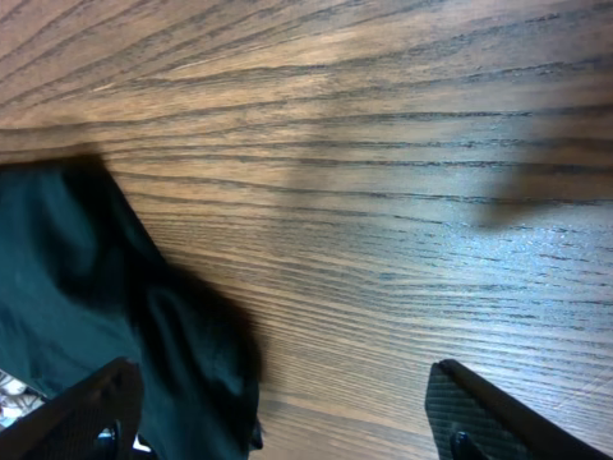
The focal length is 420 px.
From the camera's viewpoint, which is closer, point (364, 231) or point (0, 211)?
point (364, 231)

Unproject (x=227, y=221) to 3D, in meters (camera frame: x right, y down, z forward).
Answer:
(-0.029, -0.003, 0.151)

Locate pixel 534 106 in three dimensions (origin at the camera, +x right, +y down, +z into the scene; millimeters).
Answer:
(46, -25, 85)

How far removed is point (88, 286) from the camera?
0.18 meters

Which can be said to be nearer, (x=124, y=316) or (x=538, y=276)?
(x=538, y=276)

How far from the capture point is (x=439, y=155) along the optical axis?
100mm

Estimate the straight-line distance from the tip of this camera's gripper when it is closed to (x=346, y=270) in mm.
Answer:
53

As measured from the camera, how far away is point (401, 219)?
0.382 feet

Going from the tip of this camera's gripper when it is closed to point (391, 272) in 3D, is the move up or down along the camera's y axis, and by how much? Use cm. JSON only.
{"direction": "up", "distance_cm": 2.1}

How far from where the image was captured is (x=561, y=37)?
0.251 ft

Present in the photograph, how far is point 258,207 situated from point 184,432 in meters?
0.12

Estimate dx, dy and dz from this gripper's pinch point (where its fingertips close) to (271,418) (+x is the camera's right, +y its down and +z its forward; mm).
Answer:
(-16, 80, 155)

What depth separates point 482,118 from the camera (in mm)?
91

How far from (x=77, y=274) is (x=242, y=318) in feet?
0.25

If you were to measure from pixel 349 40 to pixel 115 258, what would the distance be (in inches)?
5.41

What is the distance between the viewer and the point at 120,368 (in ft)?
0.27

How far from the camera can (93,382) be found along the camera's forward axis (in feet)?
0.25

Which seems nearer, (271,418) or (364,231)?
(364,231)

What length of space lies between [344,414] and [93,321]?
0.415ft

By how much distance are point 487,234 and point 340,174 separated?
0.135 feet

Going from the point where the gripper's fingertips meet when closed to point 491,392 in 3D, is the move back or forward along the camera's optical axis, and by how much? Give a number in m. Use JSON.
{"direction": "back", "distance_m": 0.020}

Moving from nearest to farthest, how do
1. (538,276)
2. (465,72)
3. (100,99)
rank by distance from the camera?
(465,72) < (538,276) < (100,99)

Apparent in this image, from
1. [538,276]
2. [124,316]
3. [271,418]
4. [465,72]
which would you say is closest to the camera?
[465,72]

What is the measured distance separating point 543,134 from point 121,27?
11.5 cm

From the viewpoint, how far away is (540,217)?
9.9 centimetres

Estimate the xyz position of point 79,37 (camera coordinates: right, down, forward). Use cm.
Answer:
(-7.3, -6.2, 12.8)

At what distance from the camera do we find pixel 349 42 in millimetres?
93
